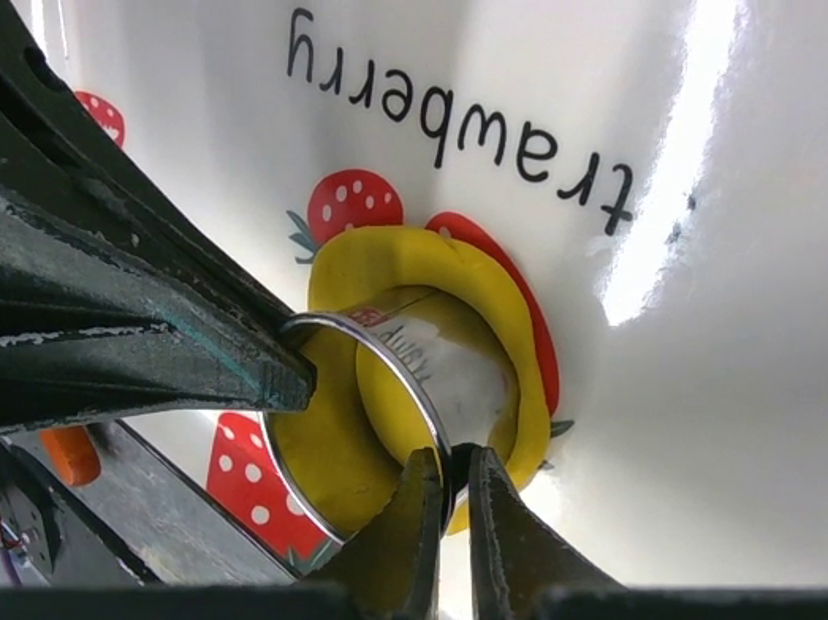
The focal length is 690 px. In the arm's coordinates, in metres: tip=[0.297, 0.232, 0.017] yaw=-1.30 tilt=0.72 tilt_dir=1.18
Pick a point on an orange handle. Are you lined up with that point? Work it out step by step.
Orange handle: pixel (67, 449)
Going straight down, the gripper lands at: (505, 426)
Gap right in the image ≈ -0.237 m
Gap up in the image ≈ -0.090 m
Image right, in the arm's axes = (cos(yaw), sin(yaw)) = (cos(-1.30), sin(-1.30)) = (0.267, -0.964)
Image up, in the arm's axes = (-sin(yaw), cos(yaw)) = (0.964, 0.267)
Move = gap right × image right + gap up × image up = -0.237 × (0.267, -0.964) + (-0.090) × (0.964, 0.267) = (-0.150, 0.204) m
Target = tip + move = (0.297, 0.232) + (-0.150, 0.204) = (0.147, 0.436) m
Distance to move = √((-0.150)² + 0.204²) = 0.253 m
Lined up (within 0.02 m)? 0.253 ≥ 0.02, so no
